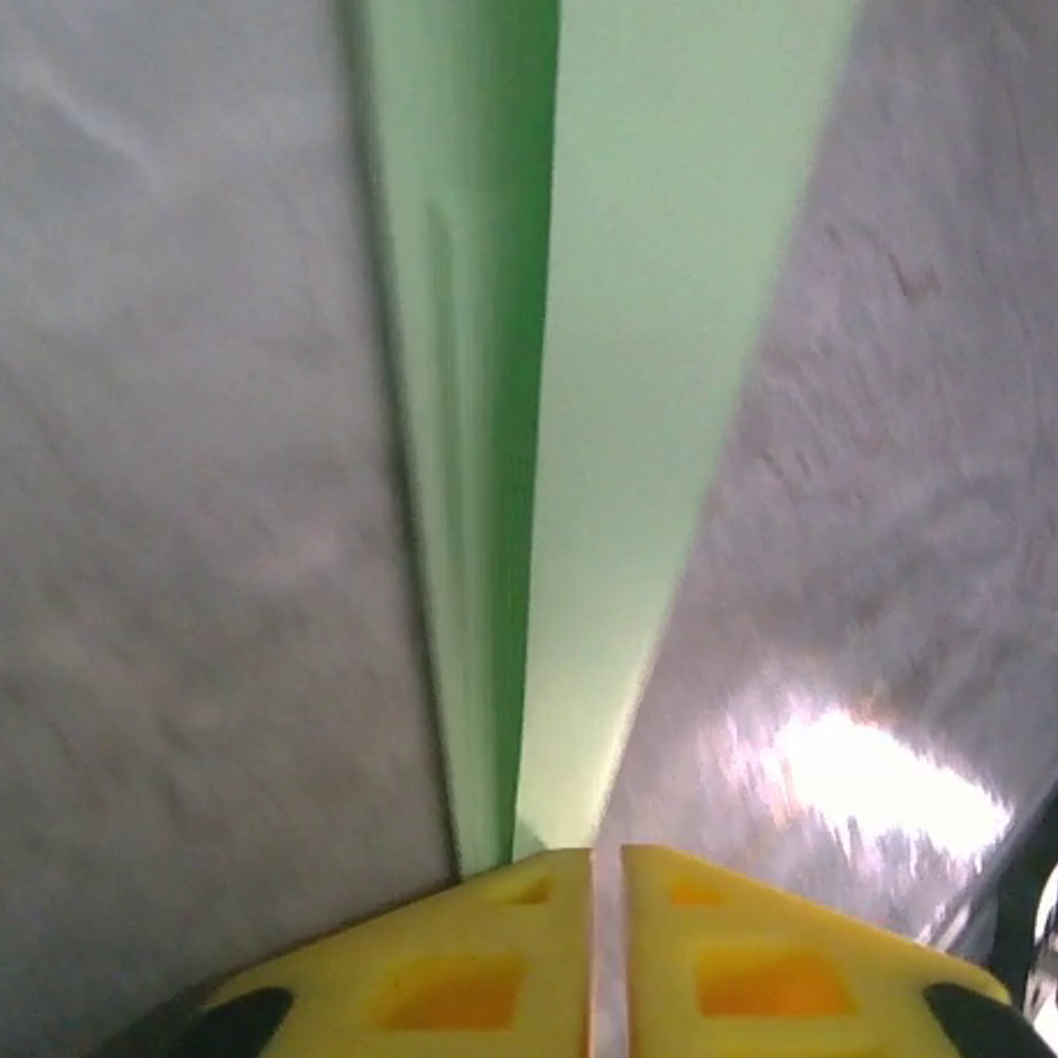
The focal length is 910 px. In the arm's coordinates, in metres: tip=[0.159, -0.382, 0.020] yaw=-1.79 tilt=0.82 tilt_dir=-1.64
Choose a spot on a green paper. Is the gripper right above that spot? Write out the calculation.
Green paper: at (689, 98)
Where the gripper would land: (555, 866)
Gap right in the image ≈ 0.011 m
Gap up in the image ≈ 0.075 m
Image right, in the arm's axes = (cos(yaw), sin(yaw)) = (cos(-1.79), sin(-1.79)) = (-0.217, -0.976)
Image up, in the arm's axes = (-sin(yaw), cos(yaw)) = (0.976, -0.217)
Move = gap right · image right + gap up · image up = 0.011 · (-0.217, -0.976) + 0.075 · (0.976, -0.217) = (0.071, -0.027) m
Target = tip + move = (0.159, -0.382) + (0.071, -0.027) = (0.230, -0.409) m
Distance to move = √(0.071² + (-0.027)²) = 0.076 m
Lined up (within 0.02 m)? 0.076 ≥ 0.02, so no
